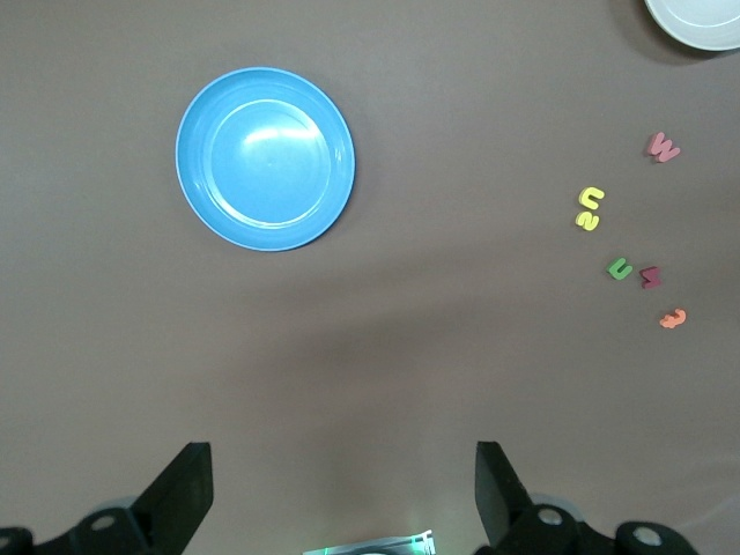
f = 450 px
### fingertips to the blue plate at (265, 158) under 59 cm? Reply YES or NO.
YES

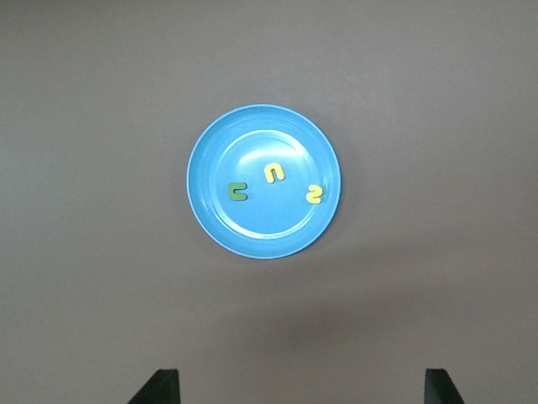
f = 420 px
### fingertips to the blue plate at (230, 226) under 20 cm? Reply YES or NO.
NO

